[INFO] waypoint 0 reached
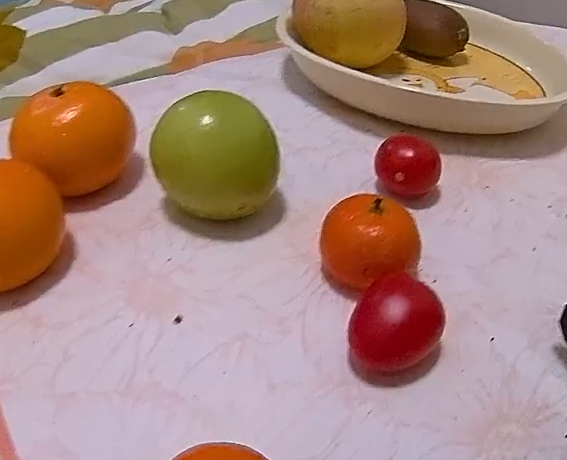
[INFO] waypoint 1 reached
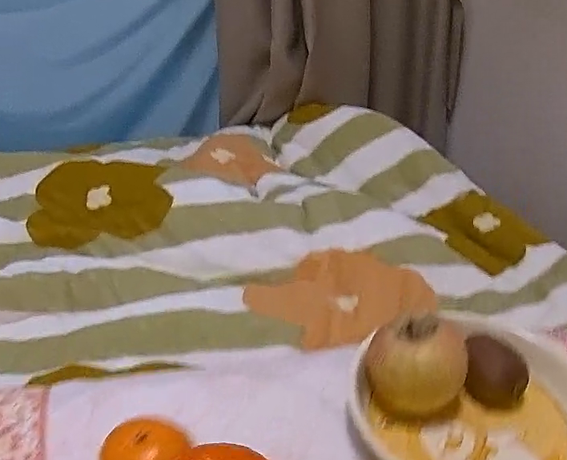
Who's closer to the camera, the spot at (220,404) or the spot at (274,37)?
the spot at (220,404)
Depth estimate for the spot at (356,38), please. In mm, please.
1378 mm
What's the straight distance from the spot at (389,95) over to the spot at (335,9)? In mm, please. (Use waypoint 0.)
78 mm
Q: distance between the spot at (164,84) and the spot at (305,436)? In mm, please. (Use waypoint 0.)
261 mm
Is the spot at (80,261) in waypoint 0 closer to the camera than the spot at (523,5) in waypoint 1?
yes
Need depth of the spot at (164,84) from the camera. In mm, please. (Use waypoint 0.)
367 mm
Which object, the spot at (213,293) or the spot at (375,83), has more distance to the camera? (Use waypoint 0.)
the spot at (375,83)
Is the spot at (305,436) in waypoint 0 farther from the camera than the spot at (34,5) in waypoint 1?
no
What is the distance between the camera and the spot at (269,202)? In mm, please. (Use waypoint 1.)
991 mm
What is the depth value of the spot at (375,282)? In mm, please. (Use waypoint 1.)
871 mm
